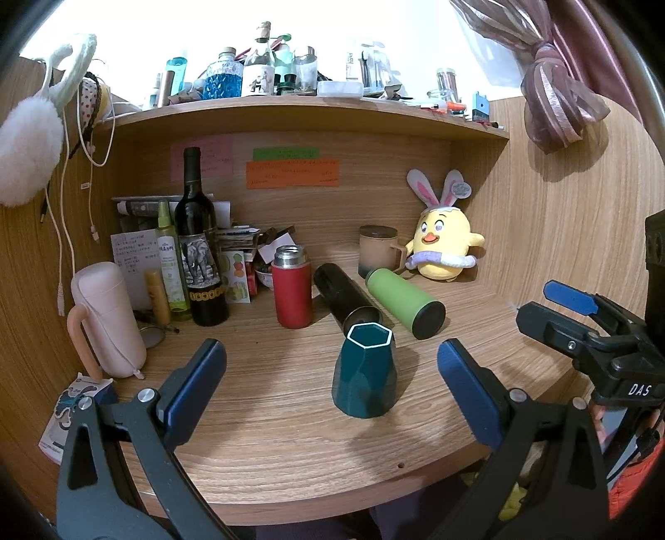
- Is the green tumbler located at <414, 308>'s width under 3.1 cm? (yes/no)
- no
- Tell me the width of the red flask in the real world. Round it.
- Just about 6 cm.
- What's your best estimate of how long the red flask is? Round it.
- My estimate is 13 cm.
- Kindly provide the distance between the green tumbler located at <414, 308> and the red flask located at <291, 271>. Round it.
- That's roughly 19 cm.
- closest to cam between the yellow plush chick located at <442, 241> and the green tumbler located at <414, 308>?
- Should be the green tumbler.
